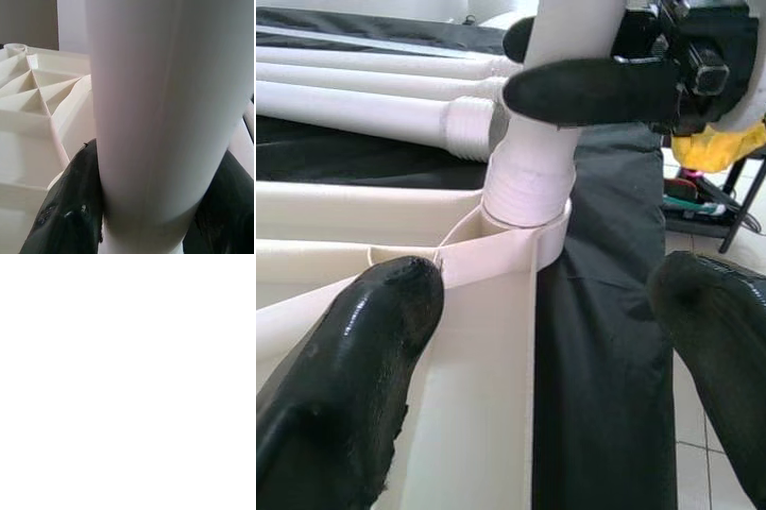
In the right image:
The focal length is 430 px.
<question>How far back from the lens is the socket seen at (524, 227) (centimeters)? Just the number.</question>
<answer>26.3</answer>
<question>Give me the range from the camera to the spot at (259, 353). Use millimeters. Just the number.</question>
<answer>219</answer>
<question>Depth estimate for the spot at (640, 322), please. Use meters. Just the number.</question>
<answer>0.263</answer>
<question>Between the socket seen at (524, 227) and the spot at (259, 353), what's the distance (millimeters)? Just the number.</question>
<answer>157</answer>
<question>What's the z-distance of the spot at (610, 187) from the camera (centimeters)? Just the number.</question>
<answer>37.1</answer>
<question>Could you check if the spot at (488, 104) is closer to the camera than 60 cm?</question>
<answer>Yes</answer>
